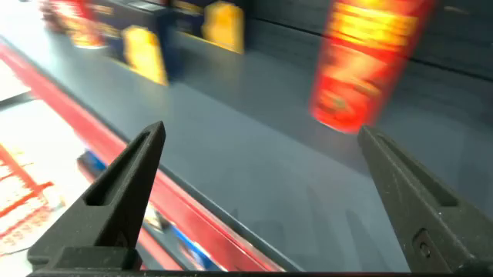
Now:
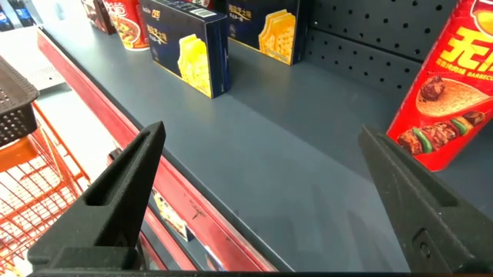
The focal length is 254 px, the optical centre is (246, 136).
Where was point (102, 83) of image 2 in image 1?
[59, 80]
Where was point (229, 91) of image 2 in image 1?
[181, 79]
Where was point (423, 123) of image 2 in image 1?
[341, 90]
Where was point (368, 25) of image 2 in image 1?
[301, 13]
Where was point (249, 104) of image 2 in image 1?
[201, 89]
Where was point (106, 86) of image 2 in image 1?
[64, 82]
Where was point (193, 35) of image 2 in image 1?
[142, 28]
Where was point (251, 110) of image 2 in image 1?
[202, 94]
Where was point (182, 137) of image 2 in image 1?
[138, 121]
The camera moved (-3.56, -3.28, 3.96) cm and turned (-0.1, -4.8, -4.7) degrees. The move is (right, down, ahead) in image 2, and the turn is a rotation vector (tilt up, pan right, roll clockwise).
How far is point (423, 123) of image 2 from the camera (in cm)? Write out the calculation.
Same point in image 1: (341, 90)
Lens distortion: small
Without the rotation = (341, 90) rotated by (0.1, 4.8, 4.7) degrees = (370, 97)
Disparity in x = 370 - 423 = -53 px
Pixels from centre = 370 - 246 = 124 px
Depth = (focal length × move right - pixels from centre × move ahead) / disparity = (254 × (-3.56) - 124 × 3.96) / (-53) = (-904.24 - 491.04) / (-53) = -1395.28 / (-53) = 26.3 cm
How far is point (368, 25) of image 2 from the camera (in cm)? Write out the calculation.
Same point in image 1: (301, 13)
Lens distortion: small
Without the rotation = (301, 13) rotated by (0.1, 4.8, 4.7) degrees = (334, 15)
Disparity in x = 334 - 368 = -34 px
Pixels from centre = 334 - 246 = 88 px
Depth = (focal length × move right - pixels from centre × move ahead) / disparity = (254 × (-3.56) - 88 × 3.96) / (-34) = (-904.24 - 348.48) / (-34) = -1252.72 / (-34) = 36.8 cm
